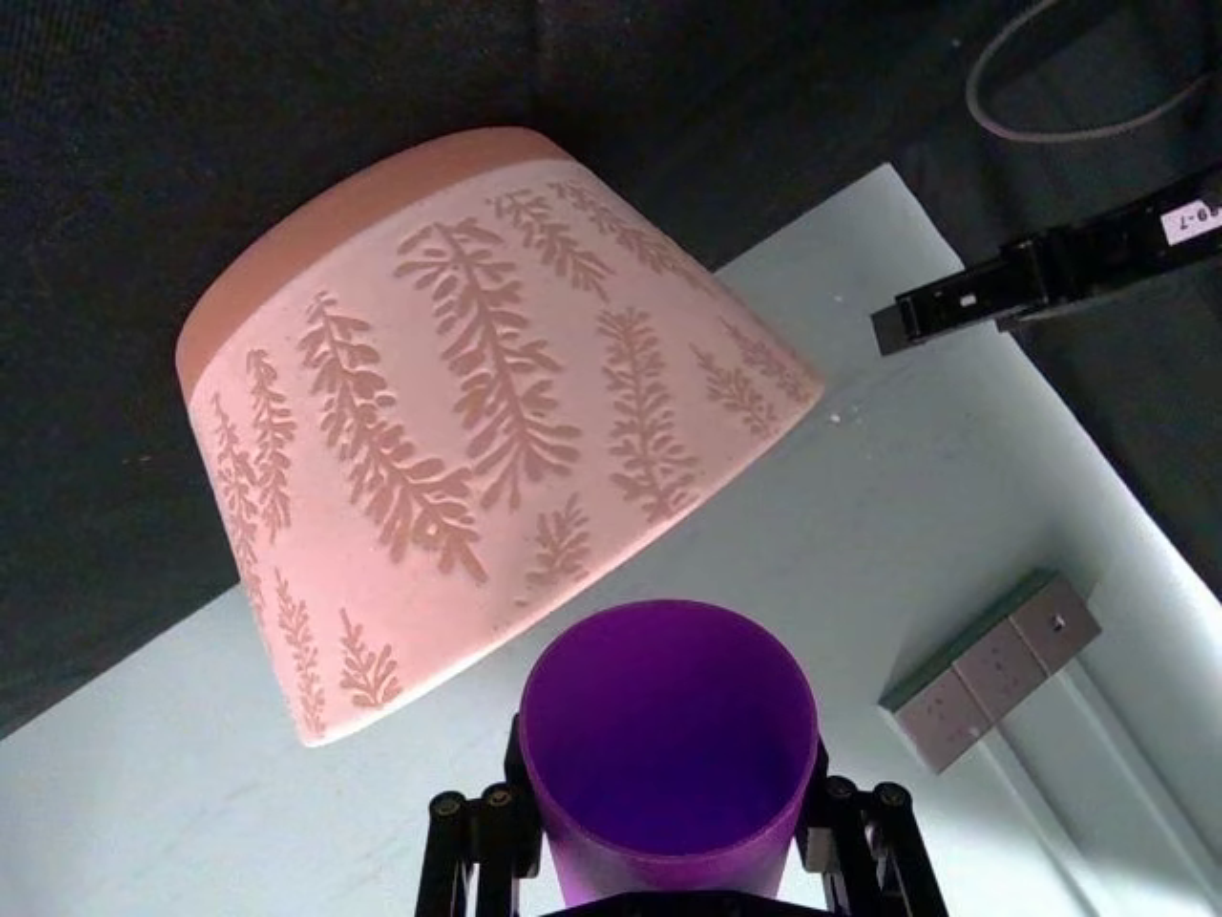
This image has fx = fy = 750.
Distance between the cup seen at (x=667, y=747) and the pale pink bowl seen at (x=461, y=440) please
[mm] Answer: 93 mm
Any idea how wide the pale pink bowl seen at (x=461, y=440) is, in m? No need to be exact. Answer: 0.10 m
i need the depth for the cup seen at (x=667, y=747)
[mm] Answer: 166 mm
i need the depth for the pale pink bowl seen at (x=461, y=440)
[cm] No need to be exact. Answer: 11 cm
